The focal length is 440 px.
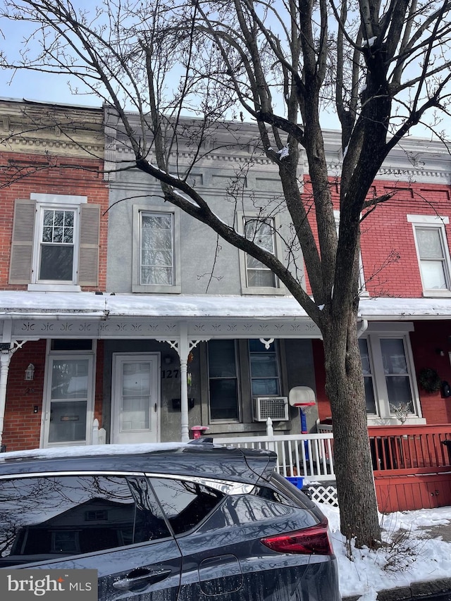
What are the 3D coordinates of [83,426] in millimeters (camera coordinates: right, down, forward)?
(-2711, 2408, 8469)

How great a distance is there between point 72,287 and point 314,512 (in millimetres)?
7461

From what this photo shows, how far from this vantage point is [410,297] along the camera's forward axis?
1058cm

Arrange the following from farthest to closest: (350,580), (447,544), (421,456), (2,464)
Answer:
(421,456), (447,544), (350,580), (2,464)

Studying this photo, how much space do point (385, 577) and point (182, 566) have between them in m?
3.21

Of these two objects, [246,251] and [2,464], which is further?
[246,251]

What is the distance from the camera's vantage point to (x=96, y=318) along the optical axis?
23.9 feet

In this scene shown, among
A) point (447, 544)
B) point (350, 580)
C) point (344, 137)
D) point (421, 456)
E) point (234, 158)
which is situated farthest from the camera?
point (234, 158)

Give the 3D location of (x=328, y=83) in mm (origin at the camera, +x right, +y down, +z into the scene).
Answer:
(1635, -3462, 7074)

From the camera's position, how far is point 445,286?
11.0 metres

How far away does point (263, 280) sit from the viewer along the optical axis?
396 inches

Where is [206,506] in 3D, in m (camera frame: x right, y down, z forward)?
(-0.10, 1.07, 2.29)

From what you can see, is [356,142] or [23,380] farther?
[23,380]

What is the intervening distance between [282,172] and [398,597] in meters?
5.21

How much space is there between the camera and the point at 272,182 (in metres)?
10.6

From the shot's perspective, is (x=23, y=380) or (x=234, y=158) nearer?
(x=23, y=380)

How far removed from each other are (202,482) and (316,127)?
16.6 ft

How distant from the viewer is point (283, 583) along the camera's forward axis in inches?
87.6

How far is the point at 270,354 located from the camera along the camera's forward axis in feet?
32.0

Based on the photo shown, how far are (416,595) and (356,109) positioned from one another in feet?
18.4

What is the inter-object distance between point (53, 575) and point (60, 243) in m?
8.11

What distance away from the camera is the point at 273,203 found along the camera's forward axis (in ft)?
34.2

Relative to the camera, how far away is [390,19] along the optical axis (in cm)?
463
